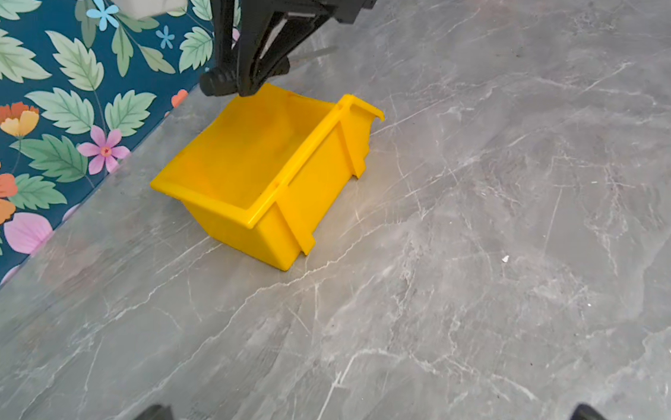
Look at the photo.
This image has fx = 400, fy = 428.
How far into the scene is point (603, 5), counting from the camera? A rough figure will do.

~46 cm

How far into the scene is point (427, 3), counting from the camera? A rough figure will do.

~60 cm

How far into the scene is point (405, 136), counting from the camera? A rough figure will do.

~42 cm

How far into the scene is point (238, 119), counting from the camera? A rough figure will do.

~42 cm

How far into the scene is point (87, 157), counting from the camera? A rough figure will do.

~55 cm

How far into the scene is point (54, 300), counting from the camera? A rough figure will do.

~43 cm

